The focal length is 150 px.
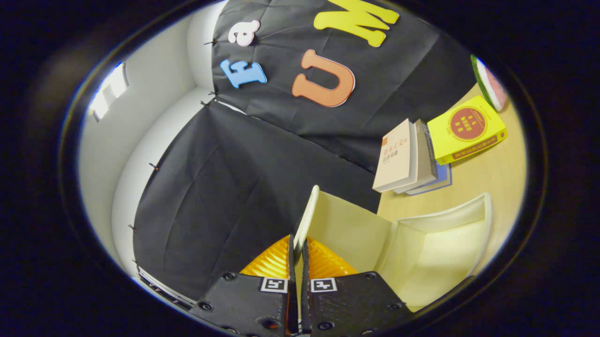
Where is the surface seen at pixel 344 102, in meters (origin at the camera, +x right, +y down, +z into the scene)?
(0.210, -0.411, 0.692)

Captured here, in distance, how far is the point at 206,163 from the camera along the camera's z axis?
0.937 metres

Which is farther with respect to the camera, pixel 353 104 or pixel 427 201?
pixel 353 104

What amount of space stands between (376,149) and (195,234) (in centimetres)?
131.2

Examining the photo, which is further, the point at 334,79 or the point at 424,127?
the point at 334,79

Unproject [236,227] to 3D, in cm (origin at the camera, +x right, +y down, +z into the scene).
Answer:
(-42.3, 40.9, 81.7)

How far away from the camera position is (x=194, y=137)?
0.989 m

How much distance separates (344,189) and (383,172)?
461 mm

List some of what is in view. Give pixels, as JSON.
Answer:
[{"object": "storage box", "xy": [436, 252]}, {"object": "yellow book", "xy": [466, 129]}, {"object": "table", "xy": [488, 177]}]

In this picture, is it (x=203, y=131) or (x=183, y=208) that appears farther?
(x=203, y=131)

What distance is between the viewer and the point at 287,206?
925 mm

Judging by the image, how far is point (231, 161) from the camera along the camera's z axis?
98.4cm

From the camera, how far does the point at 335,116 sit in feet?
2.596

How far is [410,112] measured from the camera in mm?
540

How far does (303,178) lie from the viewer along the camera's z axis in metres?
0.953

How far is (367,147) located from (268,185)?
0.681 m

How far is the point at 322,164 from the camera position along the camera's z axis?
3.144 ft

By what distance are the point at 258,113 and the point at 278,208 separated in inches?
32.08
